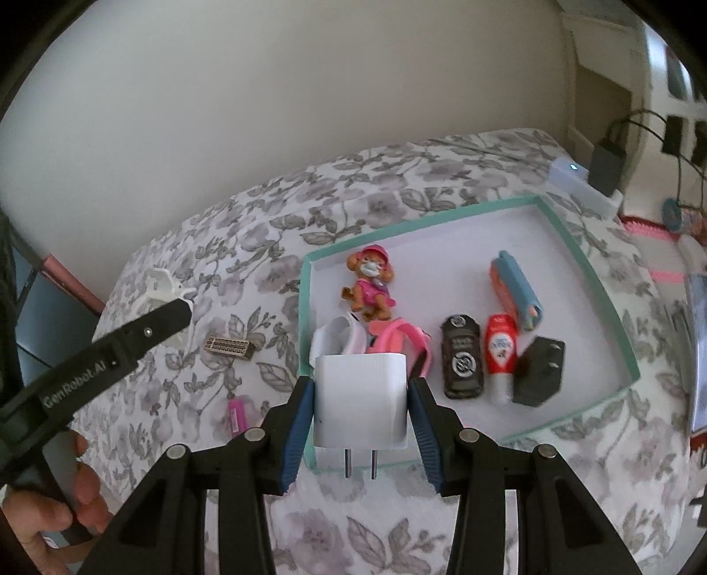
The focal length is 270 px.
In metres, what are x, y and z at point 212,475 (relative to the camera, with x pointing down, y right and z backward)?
(0.047, -0.042, -0.060)

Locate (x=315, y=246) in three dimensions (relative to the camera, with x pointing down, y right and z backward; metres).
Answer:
(-0.088, -0.058, -0.357)

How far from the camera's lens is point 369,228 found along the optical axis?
1.119ft

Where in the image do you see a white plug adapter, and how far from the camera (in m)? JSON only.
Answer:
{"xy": [360, 400], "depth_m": 0.109}

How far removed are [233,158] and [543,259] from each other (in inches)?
24.59

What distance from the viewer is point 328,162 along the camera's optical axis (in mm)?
480

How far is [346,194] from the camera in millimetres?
396

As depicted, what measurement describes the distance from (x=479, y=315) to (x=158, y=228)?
903 mm

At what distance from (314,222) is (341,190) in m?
0.077

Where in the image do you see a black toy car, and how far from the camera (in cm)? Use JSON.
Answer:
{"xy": [462, 358], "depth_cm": 19.4}

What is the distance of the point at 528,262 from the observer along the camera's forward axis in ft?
0.794

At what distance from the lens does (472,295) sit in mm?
246

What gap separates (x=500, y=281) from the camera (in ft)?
0.718

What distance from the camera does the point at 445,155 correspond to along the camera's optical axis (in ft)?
1.248

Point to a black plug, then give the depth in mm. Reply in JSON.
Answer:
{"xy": [541, 372], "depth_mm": 149}

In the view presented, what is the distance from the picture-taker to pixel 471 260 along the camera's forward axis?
0.265 meters

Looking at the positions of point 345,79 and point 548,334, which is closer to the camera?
point 548,334

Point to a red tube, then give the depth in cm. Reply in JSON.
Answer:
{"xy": [502, 354], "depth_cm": 19.2}

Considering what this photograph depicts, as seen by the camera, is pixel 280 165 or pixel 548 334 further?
pixel 280 165

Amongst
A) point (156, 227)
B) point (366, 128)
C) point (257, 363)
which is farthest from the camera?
point (156, 227)

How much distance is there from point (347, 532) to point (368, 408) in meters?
0.163
